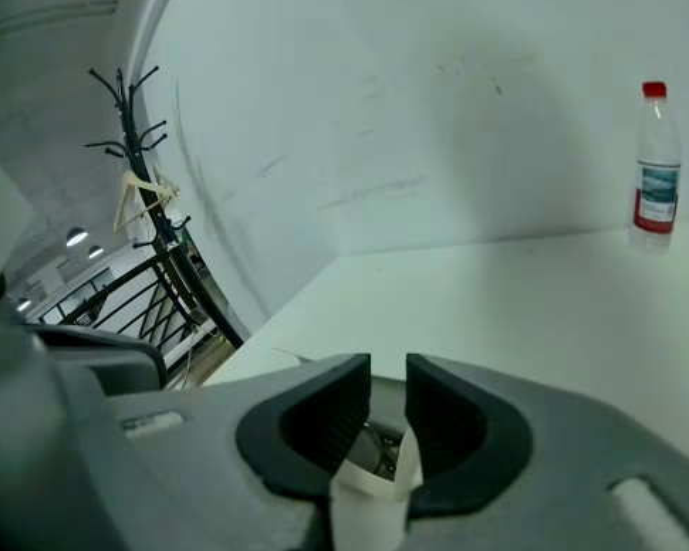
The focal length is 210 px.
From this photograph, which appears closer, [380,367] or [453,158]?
[380,367]

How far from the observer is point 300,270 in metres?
0.735

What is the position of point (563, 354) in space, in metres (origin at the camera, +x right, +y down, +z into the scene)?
(0.199, 0.085, 0.138)

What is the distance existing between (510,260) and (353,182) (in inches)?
13.74

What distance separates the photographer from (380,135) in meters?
0.351

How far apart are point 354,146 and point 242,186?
0.472 m

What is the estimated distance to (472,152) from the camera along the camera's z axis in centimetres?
27.8

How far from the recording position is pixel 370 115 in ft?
1.109

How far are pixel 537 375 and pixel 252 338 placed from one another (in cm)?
42.3

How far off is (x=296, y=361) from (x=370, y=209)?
0.330 metres

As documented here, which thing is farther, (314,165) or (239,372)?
(314,165)

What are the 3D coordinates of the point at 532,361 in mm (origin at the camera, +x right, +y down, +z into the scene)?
(172, 90, 154)

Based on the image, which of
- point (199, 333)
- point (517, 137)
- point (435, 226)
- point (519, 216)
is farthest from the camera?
point (199, 333)

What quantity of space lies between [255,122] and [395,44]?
43.2cm

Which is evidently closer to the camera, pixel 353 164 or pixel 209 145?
pixel 353 164

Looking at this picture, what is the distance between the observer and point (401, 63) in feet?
0.823

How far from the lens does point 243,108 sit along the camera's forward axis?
49.8cm

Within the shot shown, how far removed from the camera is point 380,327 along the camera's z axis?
29.9cm

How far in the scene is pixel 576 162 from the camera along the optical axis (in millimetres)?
184

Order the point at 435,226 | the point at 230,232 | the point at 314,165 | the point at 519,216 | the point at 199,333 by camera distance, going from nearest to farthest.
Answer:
1. the point at 519,216
2. the point at 435,226
3. the point at 314,165
4. the point at 230,232
5. the point at 199,333

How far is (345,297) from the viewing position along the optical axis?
39.8cm

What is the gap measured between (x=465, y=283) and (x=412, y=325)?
105mm

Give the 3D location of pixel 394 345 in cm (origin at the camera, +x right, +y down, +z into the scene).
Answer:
(5.9, 8.8, 26.0)
